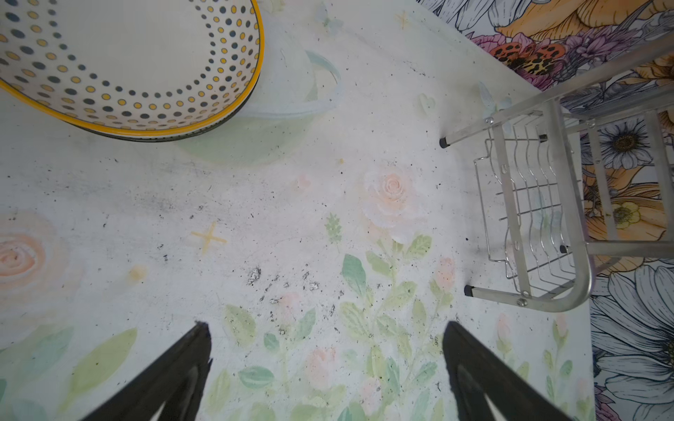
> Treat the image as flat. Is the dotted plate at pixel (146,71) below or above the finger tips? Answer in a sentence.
The dotted plate at pixel (146,71) appears above the finger tips in the image.
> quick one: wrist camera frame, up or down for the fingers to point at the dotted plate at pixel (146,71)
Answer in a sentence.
From the wrist cam's viewpoint, getting the tool on the dotted plate means going up.
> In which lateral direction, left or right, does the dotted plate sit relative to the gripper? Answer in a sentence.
Aligning the TCP with the dotted plate requires a shift to the left.
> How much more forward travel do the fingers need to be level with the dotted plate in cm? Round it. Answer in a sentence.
Along the tool axis, the dotted plate sits beyond the tool tip by 18 cm.
